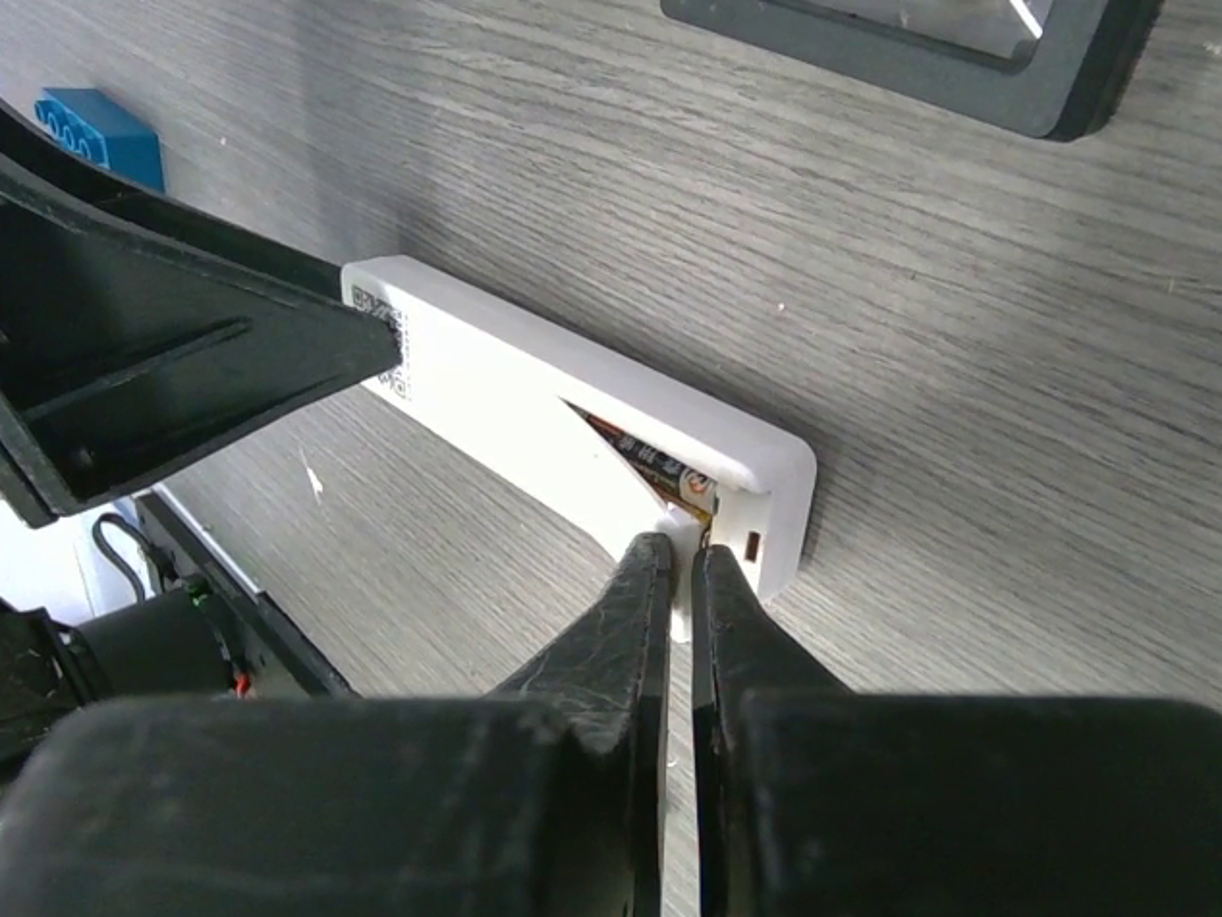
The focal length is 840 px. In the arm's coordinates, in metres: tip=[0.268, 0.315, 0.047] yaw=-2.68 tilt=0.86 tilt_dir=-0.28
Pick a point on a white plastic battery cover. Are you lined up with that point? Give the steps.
White plastic battery cover: at (495, 377)
Spot straight below the gripper: (736, 530)
Gap right in the picture ≈ -0.068 m
Gap up in the picture ≈ 0.020 m
Picture right, in the arm's axes = (cos(yaw), sin(yaw)) = (cos(-2.68), sin(-2.68)) = (-0.895, -0.445)
Picture up, in the arm's axes = (-sin(yaw), cos(yaw)) = (0.445, -0.895)
Move = gap right × picture right + gap up × picture up = -0.068 × (-0.895, -0.445) + 0.020 × (0.445, -0.895) = (0.070, 0.012) m
Goal = tip + move = (0.268, 0.315) + (0.070, 0.012) = (0.338, 0.327) m
Distance to move = √(0.070² + 0.012²) = 0.071 m
Lined up (within 0.02 m)? 0.071 ≥ 0.02, so no
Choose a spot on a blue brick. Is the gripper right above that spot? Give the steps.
Blue brick: at (91, 126)
Spot straight below the gripper: (736, 530)
Gap right in the picture ≈ -0.316 m
Gap up in the picture ≈ 0.080 m
Picture right, in the arm's axes = (cos(yaw), sin(yaw)) = (cos(-2.68), sin(-2.68)) = (-0.895, -0.445)
Picture up, in the arm's axes = (-sin(yaw), cos(yaw)) = (0.445, -0.895)
Move = gap right × picture right + gap up × picture up = -0.316 × (-0.895, -0.445) + 0.080 × (0.445, -0.895) = (0.318, 0.069) m
Goal = tip + move = (0.268, 0.315) + (0.318, 0.069) = (0.586, 0.384) m
Distance to move = √(0.318² + 0.069²) = 0.325 m
Lined up (within 0.02 m)? 0.325 ≥ 0.02, so no
